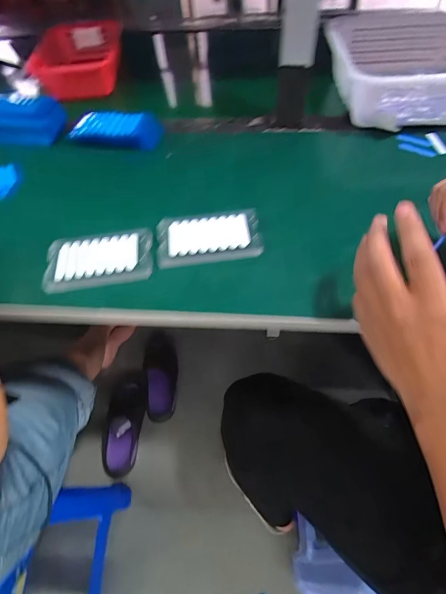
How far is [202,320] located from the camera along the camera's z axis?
37.0 centimetres

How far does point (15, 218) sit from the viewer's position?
20.54 inches

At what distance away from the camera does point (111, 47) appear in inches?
31.06

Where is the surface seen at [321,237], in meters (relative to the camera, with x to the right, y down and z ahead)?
(0.181, -0.109, 0.624)

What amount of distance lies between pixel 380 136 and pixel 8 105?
60.4cm

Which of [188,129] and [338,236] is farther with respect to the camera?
[338,236]

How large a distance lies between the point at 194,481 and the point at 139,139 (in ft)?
2.913

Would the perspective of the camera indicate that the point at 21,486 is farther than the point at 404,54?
No

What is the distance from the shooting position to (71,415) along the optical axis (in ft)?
2.114

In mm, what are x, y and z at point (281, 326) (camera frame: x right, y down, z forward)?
(62, 32, 362)

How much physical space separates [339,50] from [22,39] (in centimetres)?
81.0

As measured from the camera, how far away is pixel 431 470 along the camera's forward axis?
0.263 meters

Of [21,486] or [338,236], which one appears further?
[338,236]

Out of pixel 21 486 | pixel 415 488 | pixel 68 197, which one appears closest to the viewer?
pixel 415 488

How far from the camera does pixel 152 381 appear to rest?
105.0 cm

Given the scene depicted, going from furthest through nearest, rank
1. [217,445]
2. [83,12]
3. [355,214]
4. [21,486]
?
[83,12]
[217,445]
[355,214]
[21,486]

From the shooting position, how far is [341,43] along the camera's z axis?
60.7cm

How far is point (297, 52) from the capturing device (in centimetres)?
46.6

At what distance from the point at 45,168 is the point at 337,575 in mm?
840

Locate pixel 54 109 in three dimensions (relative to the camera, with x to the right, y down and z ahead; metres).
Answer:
(-0.285, -0.318, 0.575)

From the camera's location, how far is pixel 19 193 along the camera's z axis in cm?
51.8

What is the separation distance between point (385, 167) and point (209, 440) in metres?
0.847

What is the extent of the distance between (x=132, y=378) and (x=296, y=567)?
0.655 meters
